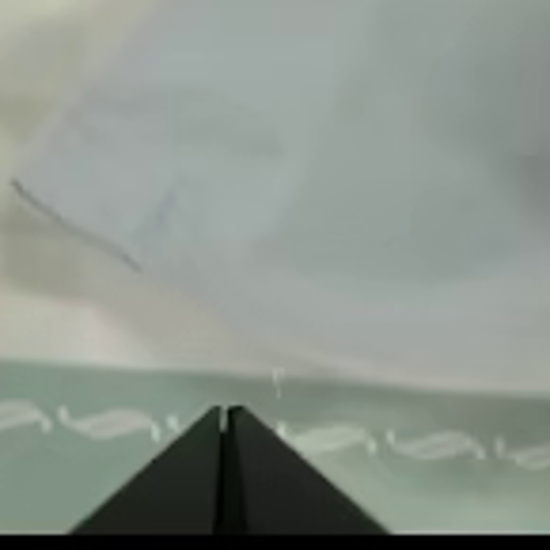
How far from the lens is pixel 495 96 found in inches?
10.43

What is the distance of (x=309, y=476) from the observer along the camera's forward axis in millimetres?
155

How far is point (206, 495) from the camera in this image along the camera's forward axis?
5.78 inches

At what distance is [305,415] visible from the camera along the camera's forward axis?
28.7 cm

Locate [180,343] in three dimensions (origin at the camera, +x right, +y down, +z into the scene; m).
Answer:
(-0.031, 0.022, 0.279)

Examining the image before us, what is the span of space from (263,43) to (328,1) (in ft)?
0.072

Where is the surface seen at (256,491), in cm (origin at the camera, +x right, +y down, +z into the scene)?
(-0.3, 3.7, 15.0)

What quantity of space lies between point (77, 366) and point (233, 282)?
5.8cm

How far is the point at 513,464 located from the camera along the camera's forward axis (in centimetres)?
29.2

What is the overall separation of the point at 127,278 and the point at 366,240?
76 mm

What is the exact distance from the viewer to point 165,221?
0.268 m

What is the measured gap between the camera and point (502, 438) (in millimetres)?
289

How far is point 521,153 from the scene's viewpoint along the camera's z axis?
27.1cm

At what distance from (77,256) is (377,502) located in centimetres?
12.9

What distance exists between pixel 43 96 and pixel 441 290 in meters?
0.137

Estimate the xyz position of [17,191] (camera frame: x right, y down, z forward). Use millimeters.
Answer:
(-79, -26, 263)

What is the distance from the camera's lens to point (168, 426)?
28.7 cm

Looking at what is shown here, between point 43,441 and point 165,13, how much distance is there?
0.144m
